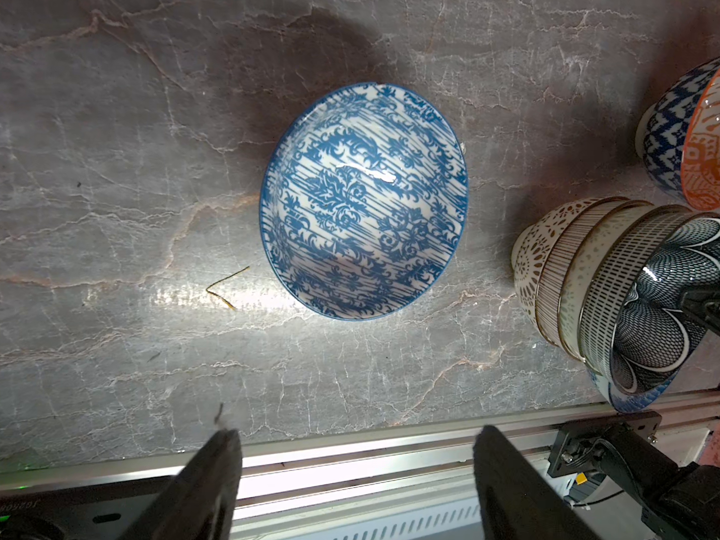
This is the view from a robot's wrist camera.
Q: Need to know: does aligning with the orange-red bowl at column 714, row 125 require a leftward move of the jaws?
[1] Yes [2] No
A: 2
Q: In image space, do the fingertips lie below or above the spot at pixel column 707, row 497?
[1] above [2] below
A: 1
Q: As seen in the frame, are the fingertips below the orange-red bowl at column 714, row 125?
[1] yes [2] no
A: 1
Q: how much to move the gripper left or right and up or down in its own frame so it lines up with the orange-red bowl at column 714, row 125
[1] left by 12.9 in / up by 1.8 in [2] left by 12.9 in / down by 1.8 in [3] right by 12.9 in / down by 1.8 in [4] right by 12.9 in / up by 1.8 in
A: 4
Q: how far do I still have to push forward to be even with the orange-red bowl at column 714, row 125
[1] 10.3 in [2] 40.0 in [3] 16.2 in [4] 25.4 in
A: 1
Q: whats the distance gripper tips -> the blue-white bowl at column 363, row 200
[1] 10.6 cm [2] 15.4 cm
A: 2
